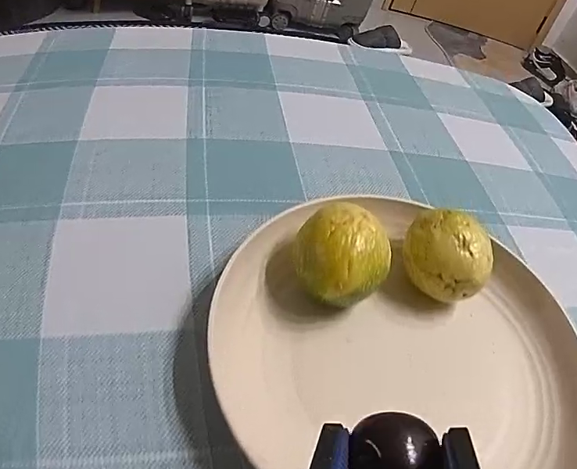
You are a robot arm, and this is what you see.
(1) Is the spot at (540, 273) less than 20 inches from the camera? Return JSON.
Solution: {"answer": true}
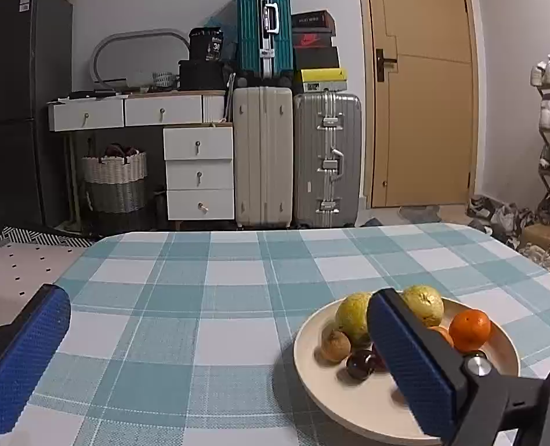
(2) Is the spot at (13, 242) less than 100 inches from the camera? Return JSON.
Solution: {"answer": true}
